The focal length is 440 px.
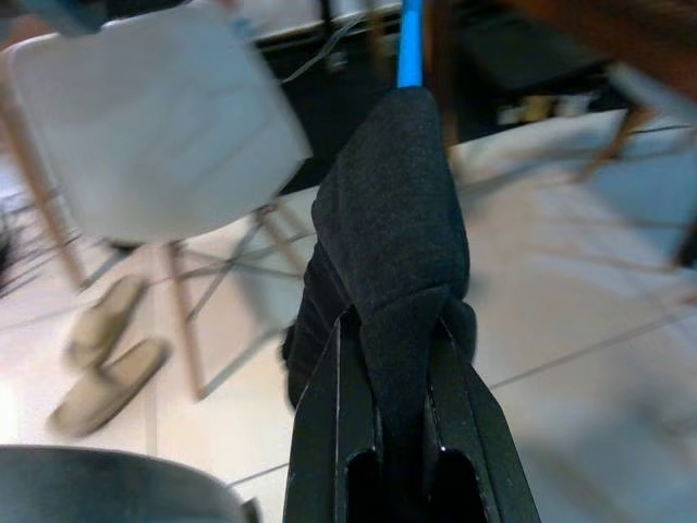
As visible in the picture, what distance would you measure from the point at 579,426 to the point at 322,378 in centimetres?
93.5

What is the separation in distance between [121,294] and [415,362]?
49.17 inches

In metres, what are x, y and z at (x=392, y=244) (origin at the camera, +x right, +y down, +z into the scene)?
(0.008, -0.002, 0.078)

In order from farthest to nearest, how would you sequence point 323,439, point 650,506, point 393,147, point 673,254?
1. point 673,254
2. point 650,506
3. point 393,147
4. point 323,439

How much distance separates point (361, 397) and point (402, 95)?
6.4 centimetres

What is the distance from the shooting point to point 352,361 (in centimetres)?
7.7

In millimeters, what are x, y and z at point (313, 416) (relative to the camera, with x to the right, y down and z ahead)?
(-6, 26, 70)

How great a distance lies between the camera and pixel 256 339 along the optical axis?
1031 mm

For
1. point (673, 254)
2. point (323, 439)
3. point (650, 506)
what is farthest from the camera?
point (673, 254)

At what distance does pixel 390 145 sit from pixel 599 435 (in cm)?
94.2

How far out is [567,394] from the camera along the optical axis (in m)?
0.867

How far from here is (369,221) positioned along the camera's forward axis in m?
0.086

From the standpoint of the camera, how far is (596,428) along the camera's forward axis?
83.1cm

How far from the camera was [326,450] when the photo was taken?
0.214 ft

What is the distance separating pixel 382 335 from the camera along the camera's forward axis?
0.238ft

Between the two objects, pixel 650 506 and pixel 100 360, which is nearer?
pixel 650 506

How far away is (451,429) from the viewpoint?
0.219 ft

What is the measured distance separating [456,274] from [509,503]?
3.5 centimetres

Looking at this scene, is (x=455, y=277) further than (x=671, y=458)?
No

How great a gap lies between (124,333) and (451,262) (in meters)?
1.205

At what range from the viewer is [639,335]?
916 millimetres

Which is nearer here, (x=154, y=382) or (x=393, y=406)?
(x=393, y=406)

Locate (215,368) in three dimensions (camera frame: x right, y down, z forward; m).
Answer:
(-0.308, 0.264, 0.999)
